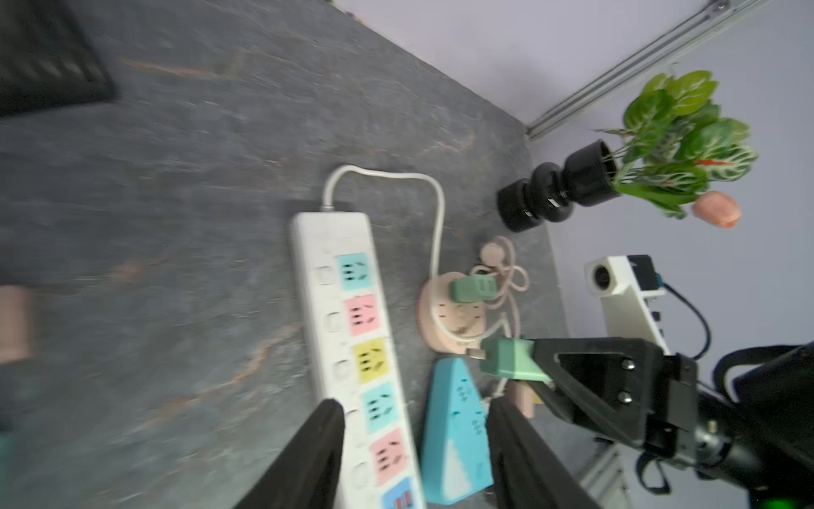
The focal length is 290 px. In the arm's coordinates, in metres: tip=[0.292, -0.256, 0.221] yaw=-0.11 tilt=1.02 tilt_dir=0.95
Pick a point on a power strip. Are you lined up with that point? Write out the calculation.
Power strip: pixel (354, 366)
Spot straight below the gripper: (261, 387)
Gap right in the picture ≈ 0.070 m
Gap up in the picture ≈ 0.015 m
Picture right, in the arm's axes = (cos(yaw), sin(yaw)) = (cos(-0.11), sin(-0.11)) = (0.994, -0.110)
Picture up, in the arm's axes = (-sin(yaw), cos(yaw)) = (0.110, 0.994)
Move = gap right × picture right + gap up × picture up = 0.070 × (0.994, -0.110) + 0.015 × (0.110, 0.994) = (0.071, 0.007) m
New position = tip + move = (0.292, -0.256) + (0.071, 0.007) = (0.363, -0.249) m
Length of the move = √(0.071² + 0.007²) = 0.071 m
Lined up (within 0.02 m)? 0.071 ≥ 0.02, so no
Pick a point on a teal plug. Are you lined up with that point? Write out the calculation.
Teal plug: pixel (473, 289)
Spot straight below the gripper: (261, 387)
Gap right in the picture ≈ 0.199 m
Gap up in the picture ≈ 0.095 m
Picture right, in the arm's axes = (cos(yaw), sin(yaw)) = (cos(-0.11), sin(-0.11)) = (0.994, -0.110)
Picture up, in the arm's axes = (-sin(yaw), cos(yaw)) = (0.110, 0.994)
Move = gap right × picture right + gap up × picture up = 0.199 × (0.994, -0.110) + 0.095 × (0.110, 0.994) = (0.208, 0.073) m
New position = tip + move = (0.292, -0.256) + (0.208, 0.073) = (0.500, -0.183) m
Length of the move = √(0.208² + 0.073²) = 0.220 m
Lined up (within 0.02 m)? 0.220 ≥ 0.02, so no
